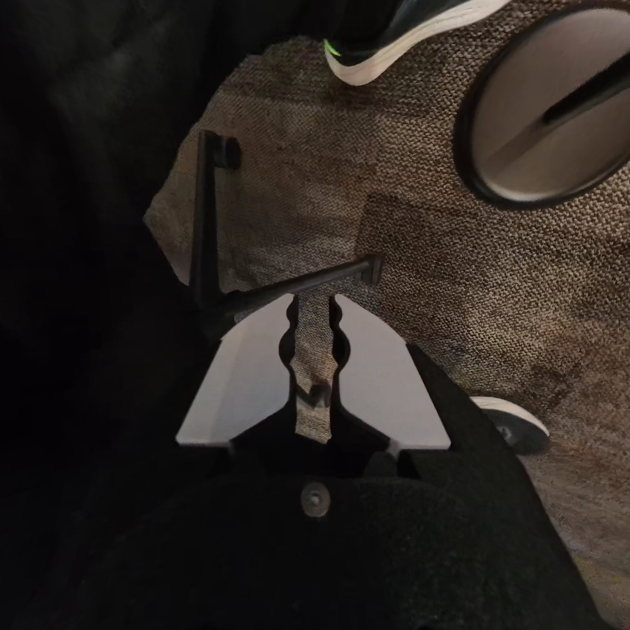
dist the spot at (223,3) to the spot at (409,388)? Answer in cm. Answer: About 25.3 cm
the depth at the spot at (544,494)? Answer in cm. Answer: About 62.1 cm
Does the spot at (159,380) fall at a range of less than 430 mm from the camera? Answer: Yes
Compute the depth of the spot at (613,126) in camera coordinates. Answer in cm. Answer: About 35.7 cm
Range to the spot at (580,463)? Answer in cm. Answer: About 56.4 cm
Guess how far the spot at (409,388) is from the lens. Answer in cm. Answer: About 7.8 cm
